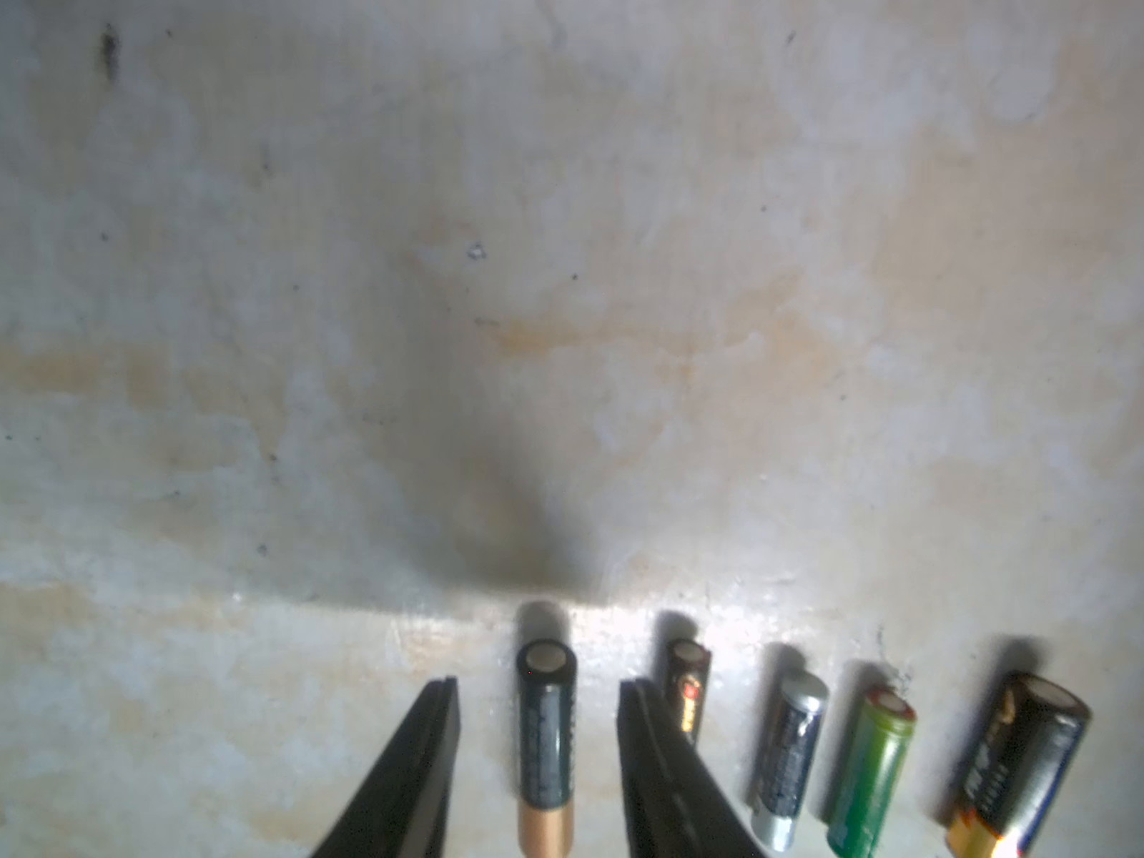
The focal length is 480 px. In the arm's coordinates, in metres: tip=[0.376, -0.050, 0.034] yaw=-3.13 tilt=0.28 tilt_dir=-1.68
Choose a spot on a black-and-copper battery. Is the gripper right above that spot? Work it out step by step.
Black-and-copper battery: pixel (545, 743)
Spot straight below the gripper: (549, 677)
Gap right in the image ≈ -0.001 m
Gap up in the image ≈ -0.016 m
Image right, in the arm's axes = (cos(yaw), sin(yaw)) = (cos(-3.13), sin(-3.13)) = (-1.000, -0.012)
Image up, in the arm's axes = (-sin(yaw), cos(yaw)) = (0.012, -1.000)
Move = gap right · image right + gap up · image up = -0.001 · (-1.000, -0.012) + (-0.016) · (0.012, -1.000) = (0.001, 0.016) m
Goal = tip + move = (0.376, -0.050) + (0.001, 0.016) = (0.377, -0.034) m
Distance to move = √(0.001² + 0.016²) = 0.016 m
Lined up (within 0.02 m)? 0.016 < 0.02, so yes
